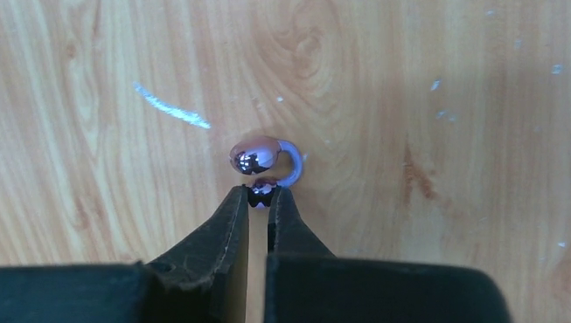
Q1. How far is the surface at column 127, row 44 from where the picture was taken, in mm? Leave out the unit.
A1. 140

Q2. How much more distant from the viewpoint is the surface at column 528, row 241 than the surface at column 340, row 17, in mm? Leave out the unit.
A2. 20

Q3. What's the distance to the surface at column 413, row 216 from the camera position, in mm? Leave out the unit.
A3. 153

